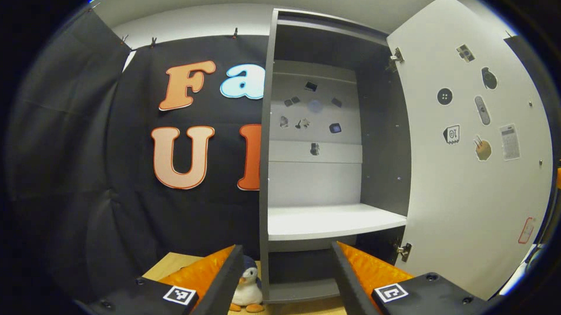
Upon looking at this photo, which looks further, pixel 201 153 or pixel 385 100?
pixel 201 153

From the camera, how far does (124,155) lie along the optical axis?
0.73 m

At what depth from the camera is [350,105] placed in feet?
2.19

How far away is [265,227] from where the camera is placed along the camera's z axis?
314mm

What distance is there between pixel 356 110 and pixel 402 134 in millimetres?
285

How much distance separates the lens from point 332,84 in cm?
66.7

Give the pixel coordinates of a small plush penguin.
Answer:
(248,290)

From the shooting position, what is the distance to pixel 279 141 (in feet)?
2.02

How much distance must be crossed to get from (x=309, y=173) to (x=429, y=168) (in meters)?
0.39

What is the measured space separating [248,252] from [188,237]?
11.66 inches

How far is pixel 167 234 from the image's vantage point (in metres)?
0.72

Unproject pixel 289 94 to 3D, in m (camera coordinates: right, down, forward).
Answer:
(0.032, -0.258, 0.645)

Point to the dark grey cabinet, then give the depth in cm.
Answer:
(267, 142), 33.1 cm

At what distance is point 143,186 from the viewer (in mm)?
738

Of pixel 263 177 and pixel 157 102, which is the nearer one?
pixel 263 177

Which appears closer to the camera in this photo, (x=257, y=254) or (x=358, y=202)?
(x=358, y=202)

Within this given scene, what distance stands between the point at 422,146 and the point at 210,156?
0.76 metres

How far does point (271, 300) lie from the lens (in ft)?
1.02

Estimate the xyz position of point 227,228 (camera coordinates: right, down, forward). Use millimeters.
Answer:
(-237, 354, 751)
